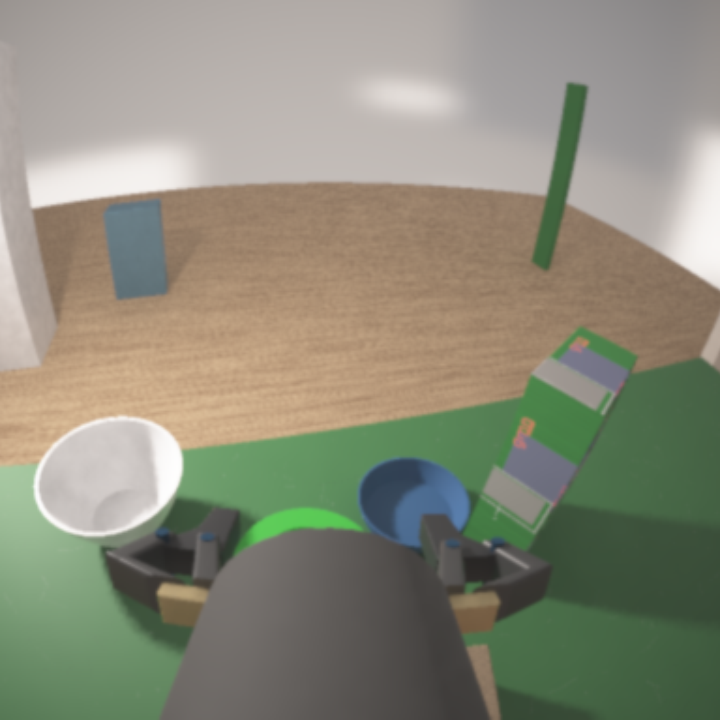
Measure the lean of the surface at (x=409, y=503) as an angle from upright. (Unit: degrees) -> 90
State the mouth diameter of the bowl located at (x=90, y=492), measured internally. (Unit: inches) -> 5
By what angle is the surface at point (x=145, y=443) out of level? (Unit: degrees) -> 67
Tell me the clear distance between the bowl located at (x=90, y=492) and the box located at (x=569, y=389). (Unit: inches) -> 9
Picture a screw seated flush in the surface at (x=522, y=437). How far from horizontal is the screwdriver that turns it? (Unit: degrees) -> 0
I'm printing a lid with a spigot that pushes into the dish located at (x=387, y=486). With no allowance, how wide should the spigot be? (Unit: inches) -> 4
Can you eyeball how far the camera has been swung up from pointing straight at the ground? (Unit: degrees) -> 56
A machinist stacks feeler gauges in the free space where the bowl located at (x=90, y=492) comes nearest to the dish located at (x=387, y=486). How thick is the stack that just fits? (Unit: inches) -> 6
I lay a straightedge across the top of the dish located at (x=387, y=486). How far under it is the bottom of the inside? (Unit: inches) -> 1
